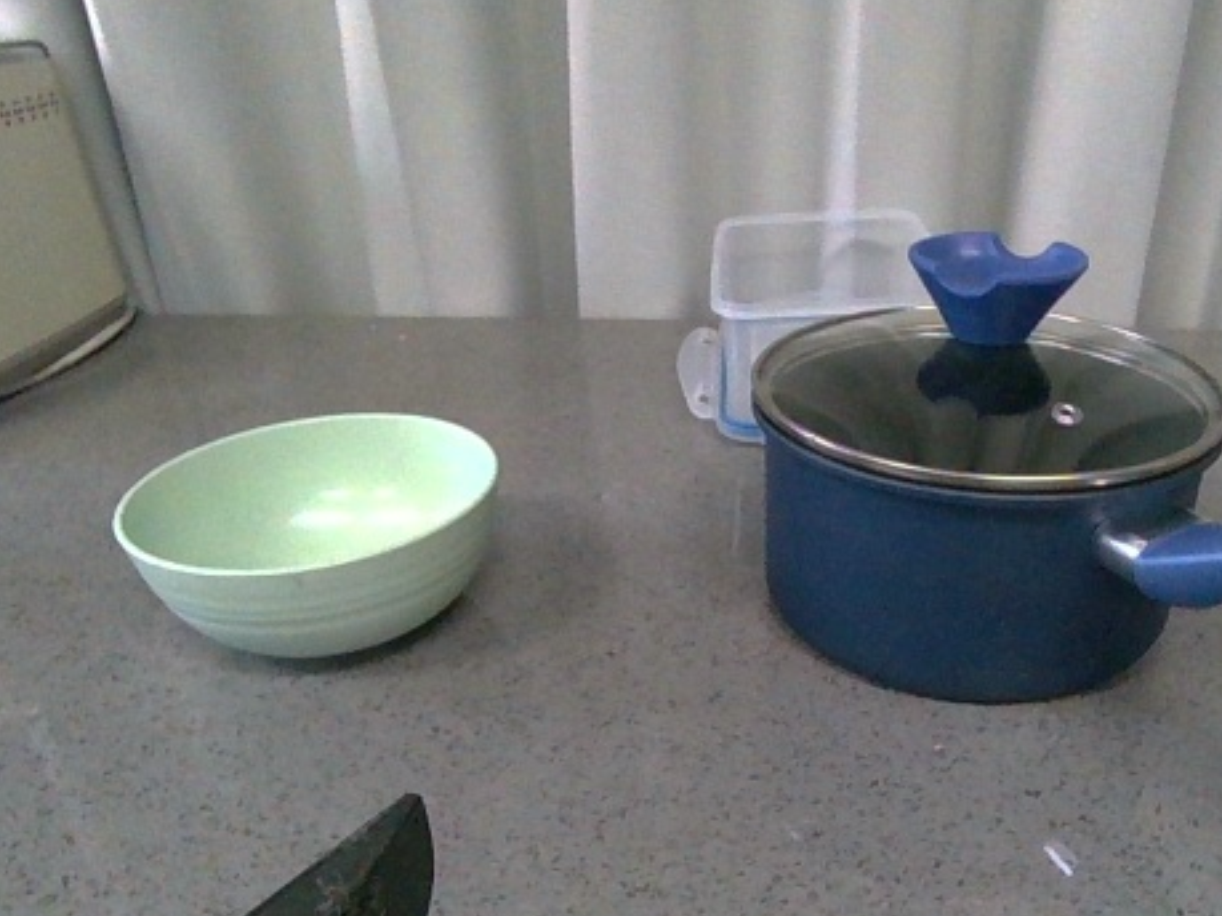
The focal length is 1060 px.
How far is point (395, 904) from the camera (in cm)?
9.0
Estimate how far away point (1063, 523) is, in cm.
31.7
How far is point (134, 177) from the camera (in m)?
0.706
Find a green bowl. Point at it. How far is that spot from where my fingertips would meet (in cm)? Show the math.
Where the fingertips would meet: pixel (845, 826), depth: about 10.0 cm
Green bowl: pixel (302, 536), depth: about 42.9 cm
Ahead = object depth - fingertip depth = 42.9 - 10.0 = 32.9 cm
Right of the fingertips: about -19.4 cm
Down from the fingertips: about -4.3 cm
Total distance = sqrt(ahead^2 + right^2 + down^2) = sqrt(32.9^2 + (-19.4)^2 + (-4.3)^2) = 38.4 cm
